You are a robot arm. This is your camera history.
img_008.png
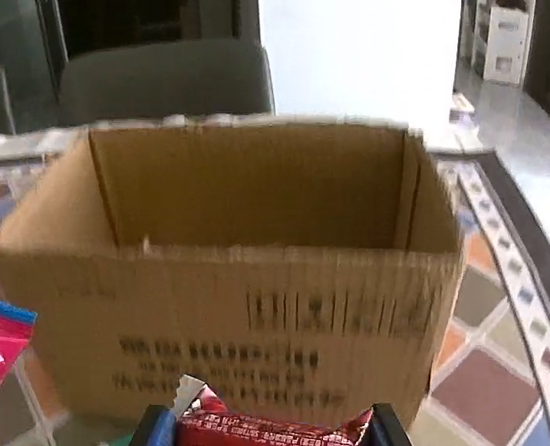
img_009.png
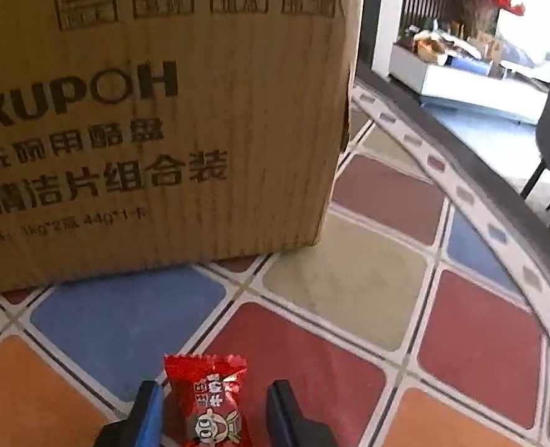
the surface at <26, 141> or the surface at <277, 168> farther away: The surface at <277, 168>.
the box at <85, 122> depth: 11 centimetres.
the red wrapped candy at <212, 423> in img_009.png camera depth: 10 centimetres.
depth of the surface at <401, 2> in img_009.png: 209 centimetres.
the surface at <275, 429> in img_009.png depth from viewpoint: 10 centimetres.
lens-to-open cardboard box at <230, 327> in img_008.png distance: 22 centimetres.
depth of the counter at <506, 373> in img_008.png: 31 centimetres.
